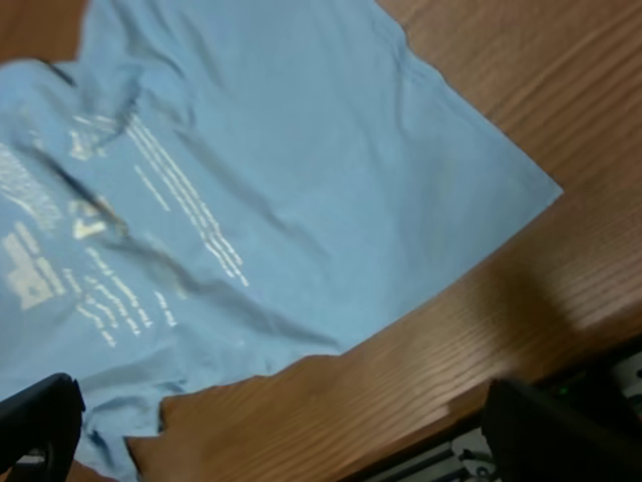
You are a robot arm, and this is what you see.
The distance between the lens and point (328, 48) is 354 millimetres.
Relative to the camera, point (333, 279) sits at a depth of 395 millimetres.
The image puts point (456, 421) at a depth of 376 millimetres.
In camera coordinates, point (511, 213) has a depth of 350 millimetres.
The nearer to the camera, of point (597, 125) and point (284, 224), is point (597, 125).
Measured from the camera, point (435, 173) is 356 millimetres away.
A straight line from point (597, 125) to point (435, 173) would be 113 millimetres long.
From point (511, 213) to point (456, 421) it is 178 millimetres.
